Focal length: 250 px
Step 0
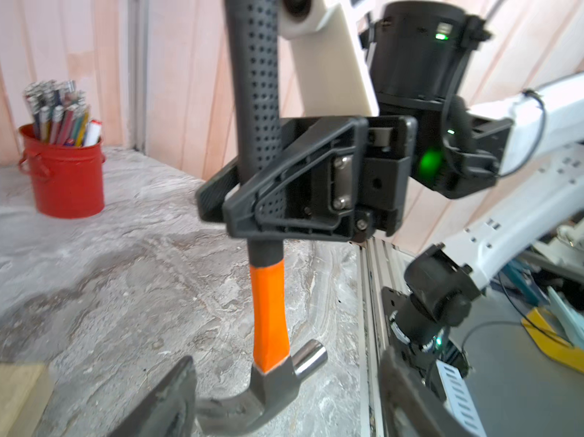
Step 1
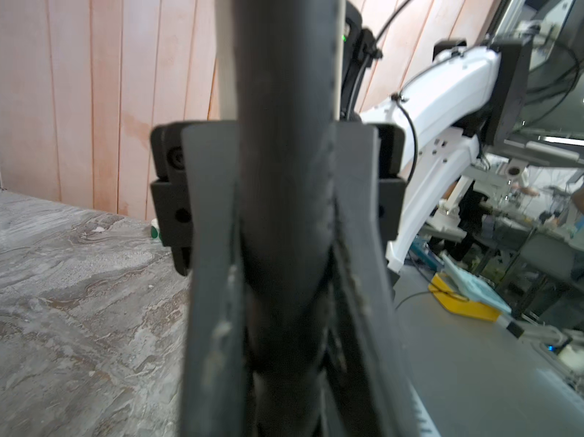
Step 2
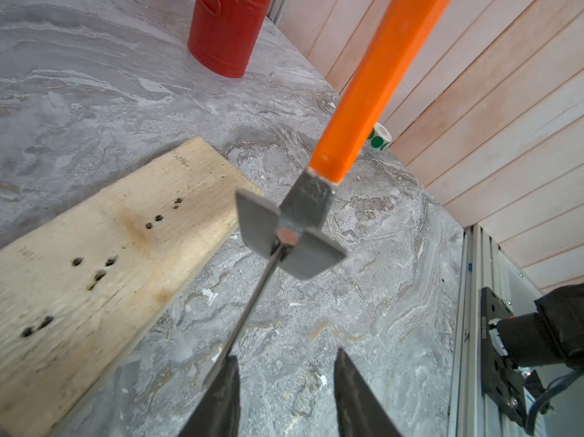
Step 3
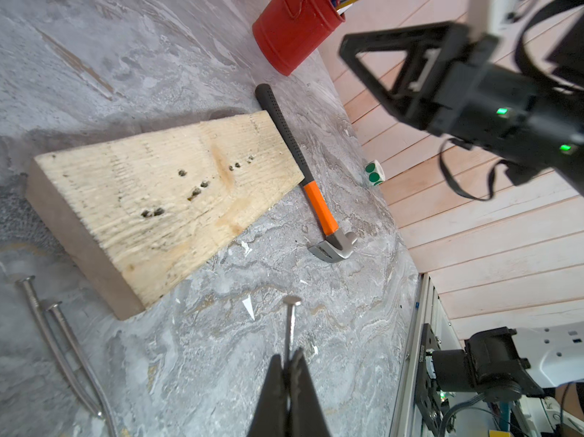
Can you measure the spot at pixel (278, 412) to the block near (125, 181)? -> about 0.123 m
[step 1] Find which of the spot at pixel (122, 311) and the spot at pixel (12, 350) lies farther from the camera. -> the spot at pixel (122, 311)
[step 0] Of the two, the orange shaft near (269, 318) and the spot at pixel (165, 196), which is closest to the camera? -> the orange shaft near (269, 318)
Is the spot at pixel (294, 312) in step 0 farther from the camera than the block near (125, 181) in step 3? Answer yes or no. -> yes
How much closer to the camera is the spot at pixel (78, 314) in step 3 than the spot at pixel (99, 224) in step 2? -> 0.027 m
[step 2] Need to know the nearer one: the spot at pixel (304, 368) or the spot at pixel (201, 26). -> the spot at pixel (304, 368)
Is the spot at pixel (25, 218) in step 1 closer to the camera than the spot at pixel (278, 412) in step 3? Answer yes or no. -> no
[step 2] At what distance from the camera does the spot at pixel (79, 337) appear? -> about 0.120 m
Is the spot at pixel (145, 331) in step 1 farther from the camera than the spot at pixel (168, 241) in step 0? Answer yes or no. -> no
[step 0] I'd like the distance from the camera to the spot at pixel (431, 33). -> about 0.165 m
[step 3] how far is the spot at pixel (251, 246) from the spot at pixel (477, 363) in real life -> about 0.415 m
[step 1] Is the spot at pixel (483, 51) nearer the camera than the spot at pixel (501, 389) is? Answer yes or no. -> yes
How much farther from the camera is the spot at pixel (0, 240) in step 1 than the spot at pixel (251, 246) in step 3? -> 0.141 m
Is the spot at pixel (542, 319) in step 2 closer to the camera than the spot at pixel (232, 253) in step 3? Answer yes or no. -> no
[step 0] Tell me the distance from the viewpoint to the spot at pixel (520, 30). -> about 0.482 m
